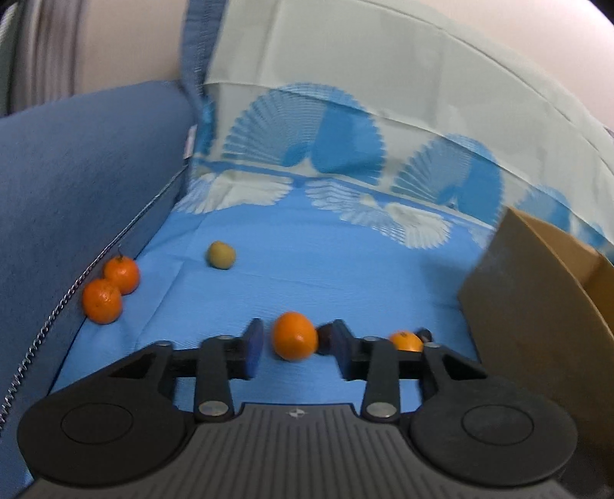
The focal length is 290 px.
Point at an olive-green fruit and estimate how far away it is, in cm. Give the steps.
Pixel: (220, 255)
Opposite edges: (207, 250), (234, 261)
Size in pixels = √((234 - 207)² + (261 - 250)²) = 29 px
Actual size ≈ 3.0 cm
Distance = focal length × actual size / size in pixels = 290 × 3.0 / 29 = 30.0 cm
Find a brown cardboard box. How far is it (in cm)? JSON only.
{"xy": [538, 297], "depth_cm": 19.0}
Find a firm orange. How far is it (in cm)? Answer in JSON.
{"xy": [403, 340], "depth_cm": 22.3}
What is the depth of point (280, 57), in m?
0.388
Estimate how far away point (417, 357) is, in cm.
9.1
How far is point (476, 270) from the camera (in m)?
0.299
